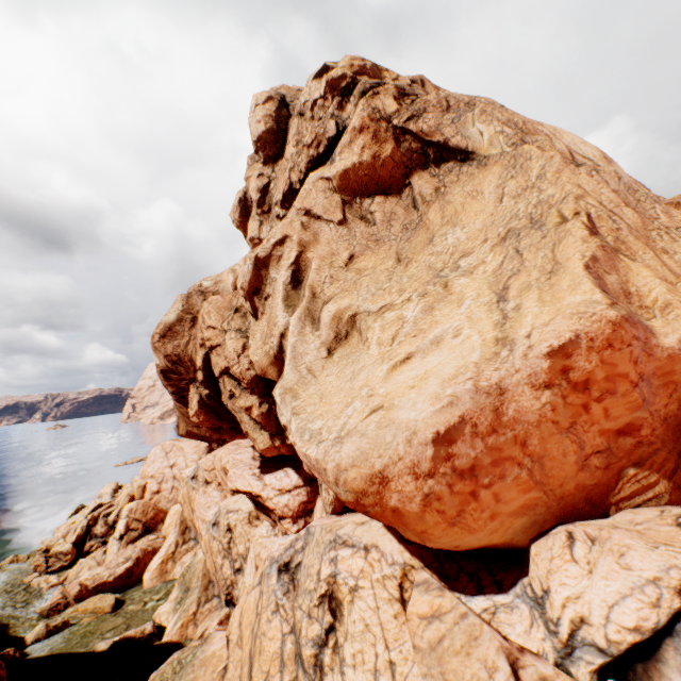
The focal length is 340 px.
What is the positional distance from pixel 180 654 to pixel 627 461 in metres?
17.9

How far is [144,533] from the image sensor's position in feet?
110

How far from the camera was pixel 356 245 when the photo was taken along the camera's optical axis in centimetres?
1334

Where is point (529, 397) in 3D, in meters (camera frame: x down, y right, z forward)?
(1.25, 4.15, 7.48)

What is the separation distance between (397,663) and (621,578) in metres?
5.08

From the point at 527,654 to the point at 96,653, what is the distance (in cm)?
2681

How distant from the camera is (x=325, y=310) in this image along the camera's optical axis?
1054 centimetres

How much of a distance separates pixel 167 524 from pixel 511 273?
39.1 meters

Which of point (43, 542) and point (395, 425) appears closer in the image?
point (395, 425)

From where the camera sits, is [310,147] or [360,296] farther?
[310,147]

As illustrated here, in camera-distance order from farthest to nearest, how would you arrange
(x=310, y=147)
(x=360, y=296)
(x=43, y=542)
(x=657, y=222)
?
1. (x=43, y=542)
2. (x=310, y=147)
3. (x=657, y=222)
4. (x=360, y=296)

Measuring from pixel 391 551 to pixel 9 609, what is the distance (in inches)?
1439

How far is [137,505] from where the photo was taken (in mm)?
34312

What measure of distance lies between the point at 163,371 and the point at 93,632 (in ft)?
60.7

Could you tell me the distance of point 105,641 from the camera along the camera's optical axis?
2141 cm

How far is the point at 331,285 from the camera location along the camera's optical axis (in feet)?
38.9

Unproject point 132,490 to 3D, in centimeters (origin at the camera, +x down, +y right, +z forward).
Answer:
(1740, -2421, 3962)

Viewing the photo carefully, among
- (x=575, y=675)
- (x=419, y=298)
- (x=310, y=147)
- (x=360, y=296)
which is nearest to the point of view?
(x=575, y=675)

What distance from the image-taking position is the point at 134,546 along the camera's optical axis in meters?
31.8

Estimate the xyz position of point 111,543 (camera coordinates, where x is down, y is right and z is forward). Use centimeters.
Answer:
(1948, -2203, 3272)

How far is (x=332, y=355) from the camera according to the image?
33.1 ft

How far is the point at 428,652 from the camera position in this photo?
7.33 metres

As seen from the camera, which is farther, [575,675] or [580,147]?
[580,147]
